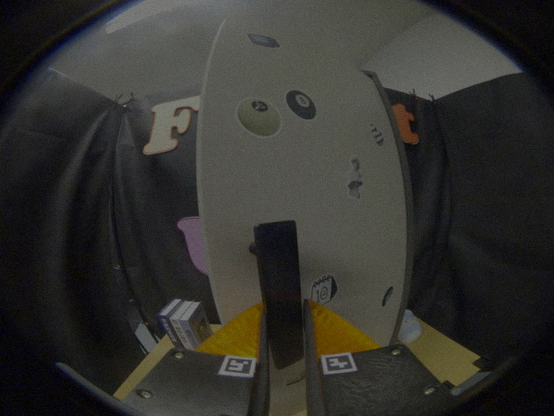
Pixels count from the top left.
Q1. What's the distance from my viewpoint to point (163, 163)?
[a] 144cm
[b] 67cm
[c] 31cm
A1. b

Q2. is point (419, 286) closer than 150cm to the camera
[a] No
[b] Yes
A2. b

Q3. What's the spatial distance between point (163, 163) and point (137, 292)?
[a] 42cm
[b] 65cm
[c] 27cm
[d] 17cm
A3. b

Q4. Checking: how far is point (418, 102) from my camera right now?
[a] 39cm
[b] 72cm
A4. b

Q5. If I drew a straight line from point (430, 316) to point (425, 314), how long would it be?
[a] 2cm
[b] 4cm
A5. b

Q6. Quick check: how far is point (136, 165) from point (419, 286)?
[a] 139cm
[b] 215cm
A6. a

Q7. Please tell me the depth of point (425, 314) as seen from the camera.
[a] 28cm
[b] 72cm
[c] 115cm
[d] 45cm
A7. b

